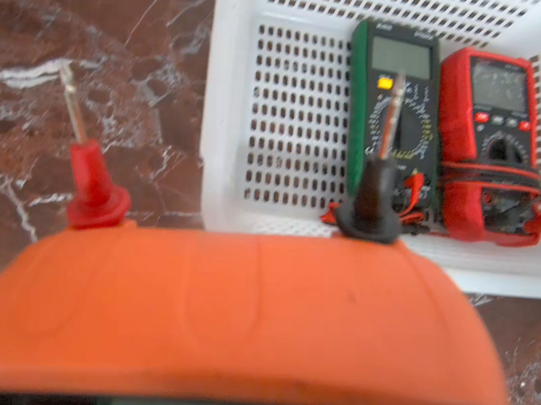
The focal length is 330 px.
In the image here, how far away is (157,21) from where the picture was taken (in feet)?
0.991

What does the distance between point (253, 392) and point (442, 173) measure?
0.341 metres

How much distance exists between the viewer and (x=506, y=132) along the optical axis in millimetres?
337

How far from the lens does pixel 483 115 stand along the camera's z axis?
32.9cm

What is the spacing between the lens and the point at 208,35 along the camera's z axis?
316mm

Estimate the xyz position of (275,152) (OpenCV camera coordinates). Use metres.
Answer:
(0.002, -0.046, 0.325)

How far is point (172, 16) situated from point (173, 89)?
0.072 metres

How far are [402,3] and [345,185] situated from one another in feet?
0.571

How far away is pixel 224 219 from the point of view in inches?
8.20

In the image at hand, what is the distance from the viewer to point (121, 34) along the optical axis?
29.1 cm

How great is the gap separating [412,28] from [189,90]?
0.762 ft

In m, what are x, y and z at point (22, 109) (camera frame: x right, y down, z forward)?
(-0.222, -0.078, 0.264)

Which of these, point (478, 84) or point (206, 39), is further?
point (478, 84)

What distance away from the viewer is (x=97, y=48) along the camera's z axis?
285 millimetres

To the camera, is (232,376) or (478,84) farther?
(478,84)

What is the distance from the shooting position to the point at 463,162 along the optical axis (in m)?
0.328

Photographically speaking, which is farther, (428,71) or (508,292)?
(428,71)
